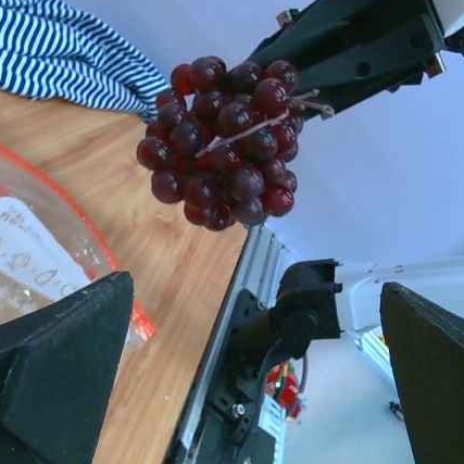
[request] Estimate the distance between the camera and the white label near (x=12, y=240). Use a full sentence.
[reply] The estimated depth of the white label near (x=12, y=240) from the camera is 25.4 cm.
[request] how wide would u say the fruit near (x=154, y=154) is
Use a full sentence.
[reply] The breadth of the fruit near (x=154, y=154) is about 1.9 cm.
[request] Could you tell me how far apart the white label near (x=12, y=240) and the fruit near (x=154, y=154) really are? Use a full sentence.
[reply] The actual distance between the white label near (x=12, y=240) and the fruit near (x=154, y=154) is close to 10.9 cm.
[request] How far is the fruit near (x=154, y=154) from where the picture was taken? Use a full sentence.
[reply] The fruit near (x=154, y=154) lies at roughly 22.3 cm from the camera.
